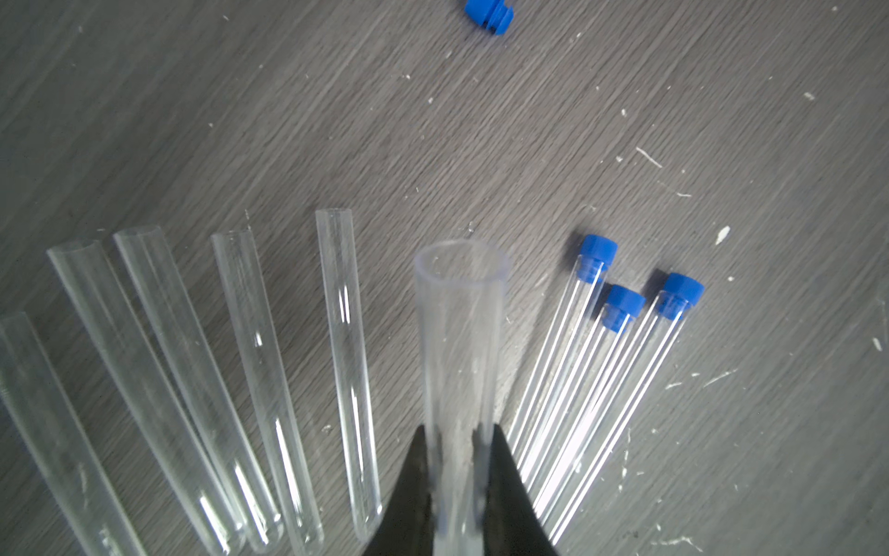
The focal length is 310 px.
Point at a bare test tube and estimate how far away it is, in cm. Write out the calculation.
Pixel: (97, 273)
Endpoints: (129, 408), (171, 386)
Size in pixels = sqrt((171 - 129)^2 + (408 - 386)^2) = 47 px
True size ≈ 2.2 cm
Distance from the camera = focal length * true size / size in pixels = 310 * 2.2 / 47 = 14.5 cm
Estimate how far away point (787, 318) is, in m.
0.172
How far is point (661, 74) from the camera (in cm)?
15.6
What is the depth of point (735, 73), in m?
0.159
